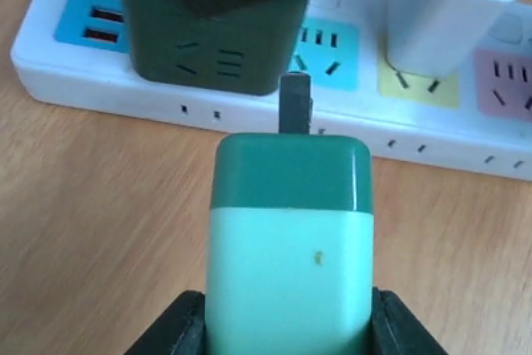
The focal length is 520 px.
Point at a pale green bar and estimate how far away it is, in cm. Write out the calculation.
Position in the image: (290, 269)
Edge pixels: (206, 316), (368, 320)
Size in pixels = √((368 - 206)² + (320 - 316)²) = 162 px
Actual size ≈ 2.5 cm
Depth = focal length × actual size / size in pixels = 520 × 2.5 / 162 = 8.0 cm
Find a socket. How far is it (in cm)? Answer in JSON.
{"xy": [80, 76], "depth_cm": 19.3}
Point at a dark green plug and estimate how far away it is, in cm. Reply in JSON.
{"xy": [237, 52], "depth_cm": 17.0}
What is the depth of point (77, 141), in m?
0.210
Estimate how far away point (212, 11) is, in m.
0.142
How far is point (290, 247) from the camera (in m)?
0.081
